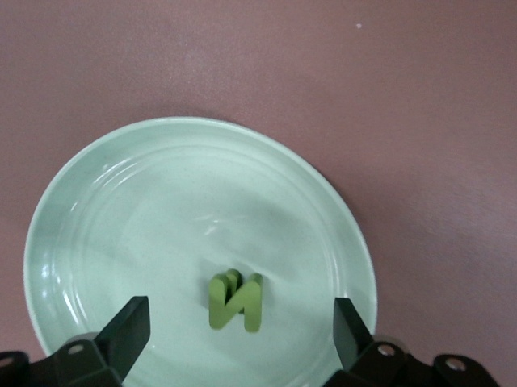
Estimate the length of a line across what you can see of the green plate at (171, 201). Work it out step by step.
True size ≈ 18.9 cm
Edges: (26, 252), (367, 252)
Size in the image = 367 − 26 = 341 px
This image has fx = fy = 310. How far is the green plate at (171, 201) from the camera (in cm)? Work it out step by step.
Depth = focal length × true size / size in the image = 310 × 18.9 / 341 = 17.2 cm
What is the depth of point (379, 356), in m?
0.10
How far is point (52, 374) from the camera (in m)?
0.10
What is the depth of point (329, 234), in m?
0.17
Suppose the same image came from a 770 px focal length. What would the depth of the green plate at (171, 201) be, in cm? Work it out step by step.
Depth = focal length × true size / size in the image = 770 × 18.9 / 341 = 42.7 cm
